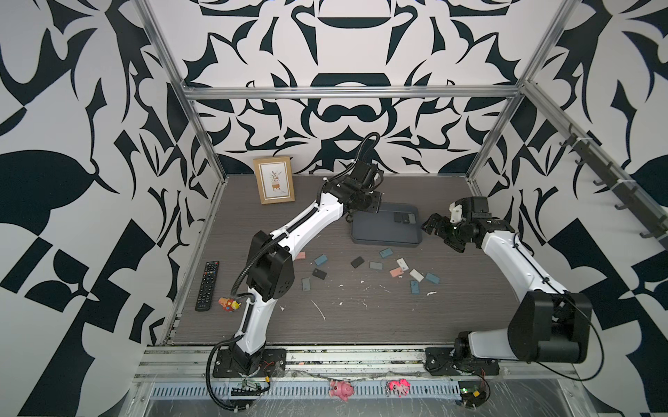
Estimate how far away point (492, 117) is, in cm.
103.8
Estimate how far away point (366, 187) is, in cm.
70.1
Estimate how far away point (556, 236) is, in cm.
79.9
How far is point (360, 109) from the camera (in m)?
1.008
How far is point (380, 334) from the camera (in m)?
0.809
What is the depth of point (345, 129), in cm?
108.8
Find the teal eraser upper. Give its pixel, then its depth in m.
(384, 252), 0.976 m
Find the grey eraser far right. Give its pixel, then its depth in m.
(429, 276), 0.918 m
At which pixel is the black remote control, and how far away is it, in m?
(211, 269), 0.921 m
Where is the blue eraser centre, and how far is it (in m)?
(415, 287), 0.894 m
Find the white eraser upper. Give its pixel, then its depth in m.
(402, 263), 0.949 m
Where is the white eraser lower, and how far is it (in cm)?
(416, 275), 92.2 cm
